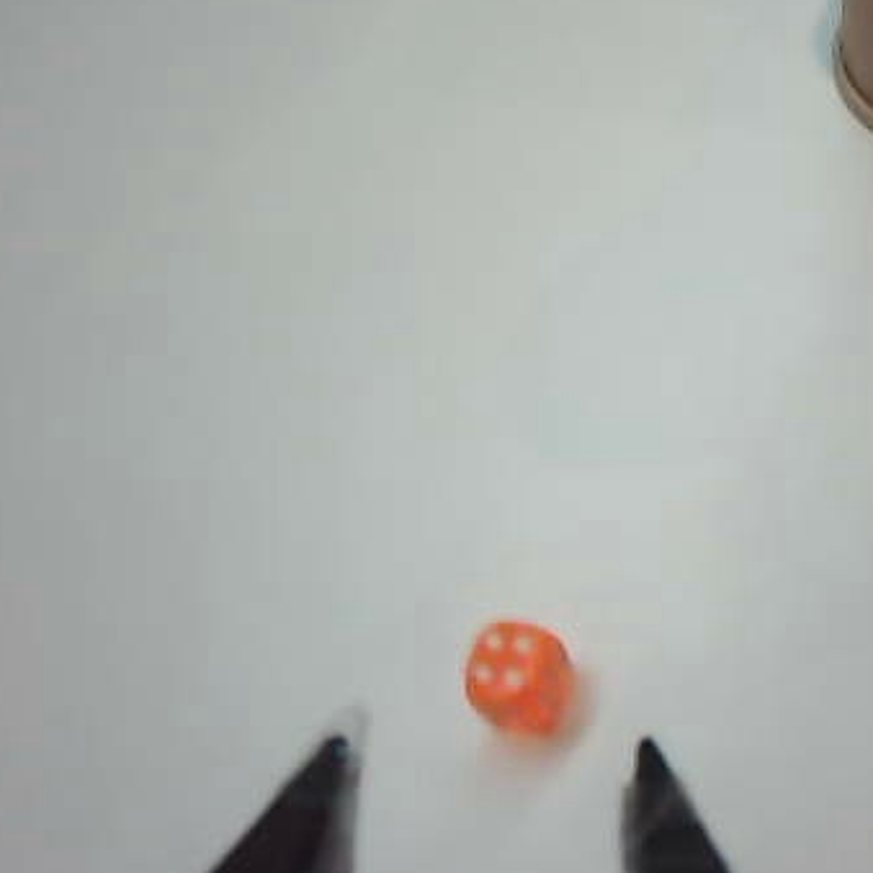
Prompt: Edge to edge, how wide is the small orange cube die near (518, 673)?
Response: 1.5 cm

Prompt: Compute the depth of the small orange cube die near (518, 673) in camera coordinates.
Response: 16.2 cm

